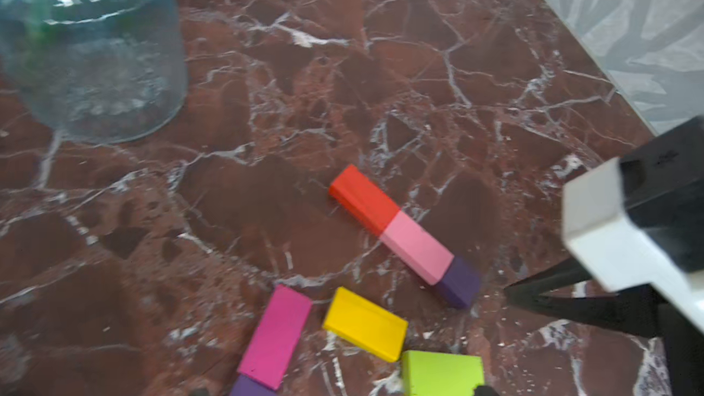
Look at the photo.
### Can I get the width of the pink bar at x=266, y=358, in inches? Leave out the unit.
1.1

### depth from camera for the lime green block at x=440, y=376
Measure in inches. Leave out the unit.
10.6

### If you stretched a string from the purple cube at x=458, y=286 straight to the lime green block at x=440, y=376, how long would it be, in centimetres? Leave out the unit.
7.0

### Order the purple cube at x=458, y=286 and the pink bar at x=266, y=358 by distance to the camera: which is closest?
pink bar

